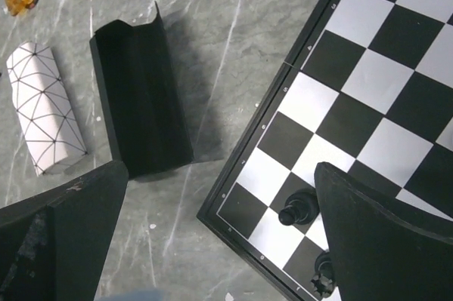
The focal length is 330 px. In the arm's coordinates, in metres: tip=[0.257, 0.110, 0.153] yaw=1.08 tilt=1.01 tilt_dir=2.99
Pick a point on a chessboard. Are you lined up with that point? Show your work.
Chessboard: at (414, 60)
Spot straight below the gripper: (298, 156)
Offset right in the image ~ 0.082 m
Offset up in the image ~ 0.068 m
Image right, in the arm's axes = (cos(yaw), sin(yaw)) = (cos(1.08), sin(1.08)) = (0.471, 0.882)
Image up, in the arm's axes = (-sin(yaw), cos(yaw)) = (-0.882, 0.471)
Move = offset right * image right + offset up * image up = 0.082 * (0.471, 0.882) + 0.068 * (-0.882, 0.471) = (-0.021, 0.104) m
Goal = tip + move = (0.257, 0.110) + (-0.021, 0.104) = (0.236, 0.214) m
Distance to move = sqrt((-0.021)**2 + 0.104**2) = 0.106 m
Lined up (within 0.02 m)? 0.106 >= 0.02, so no
